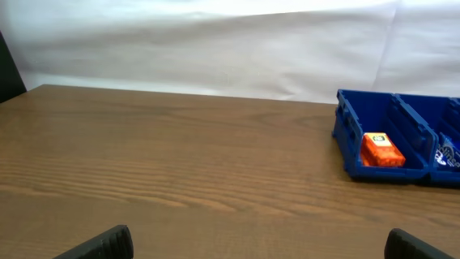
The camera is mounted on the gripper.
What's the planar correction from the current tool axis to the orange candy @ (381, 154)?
It's 16.1 centimetres to the right and 9.9 centimetres down in the gripper's frame.
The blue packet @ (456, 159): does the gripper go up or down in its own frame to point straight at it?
In the tool frame, pointing straight at the blue packet @ (456, 159) requires the gripper to move down.
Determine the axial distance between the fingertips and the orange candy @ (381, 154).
Estimated 26.2 centimetres.
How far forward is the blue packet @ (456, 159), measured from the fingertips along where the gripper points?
Around 28.1 centimetres forward.
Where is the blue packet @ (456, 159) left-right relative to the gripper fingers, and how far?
That's 28.0 centimetres to the right.
